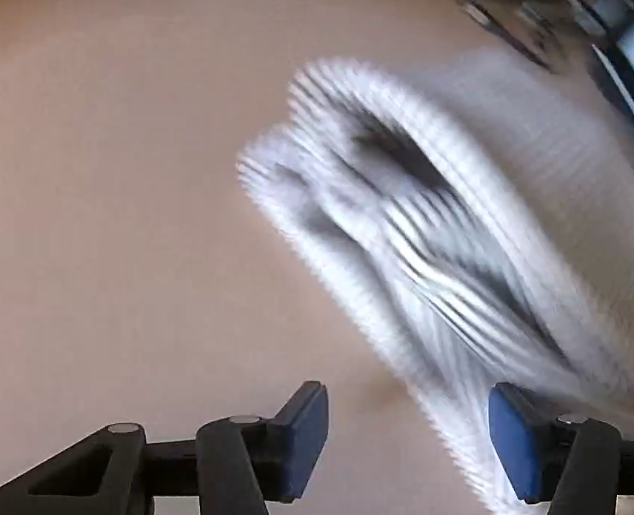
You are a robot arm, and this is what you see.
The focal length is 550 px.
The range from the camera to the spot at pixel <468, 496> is 17.5 cm.
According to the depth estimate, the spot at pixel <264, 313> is 17.9 cm from the camera.
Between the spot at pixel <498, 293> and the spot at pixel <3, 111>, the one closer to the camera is the spot at pixel <498, 293>.
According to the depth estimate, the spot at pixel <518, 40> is 40.0 cm from the camera.
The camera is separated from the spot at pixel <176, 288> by 17.0 cm.
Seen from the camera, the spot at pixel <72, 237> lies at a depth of 16.9 cm.
